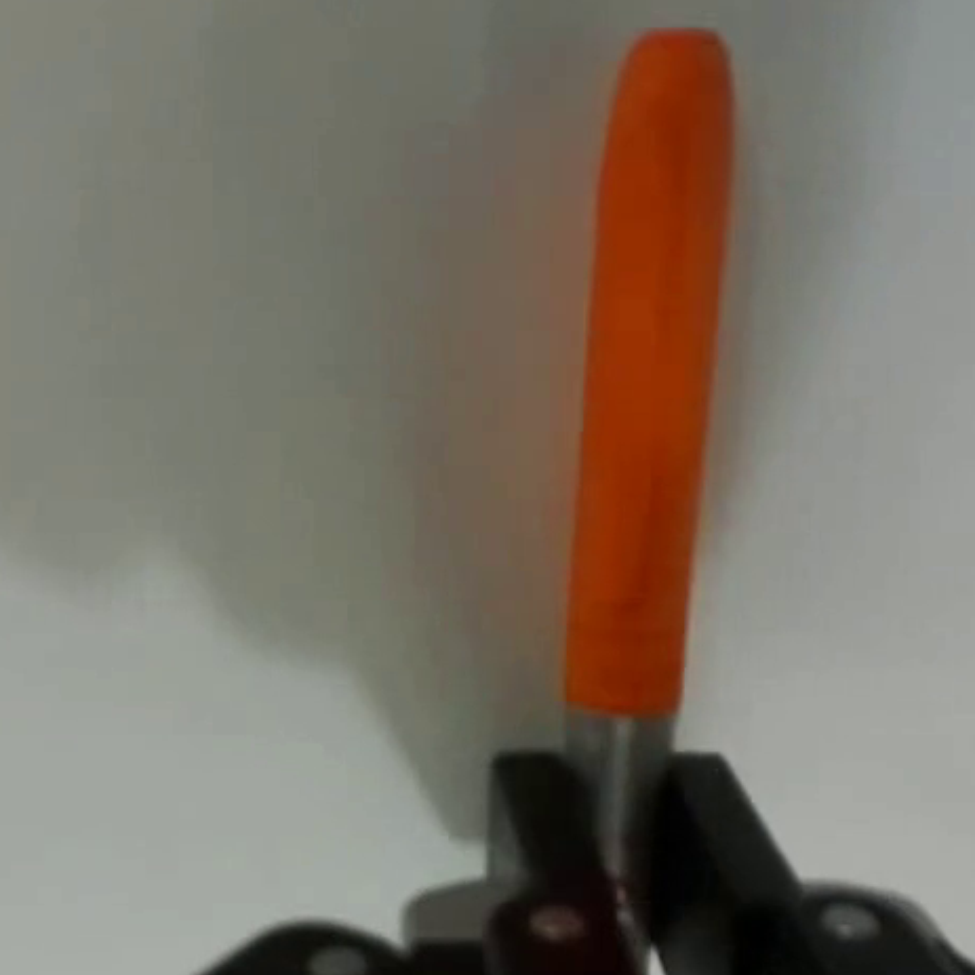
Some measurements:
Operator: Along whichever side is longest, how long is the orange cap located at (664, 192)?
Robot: ~65 mm
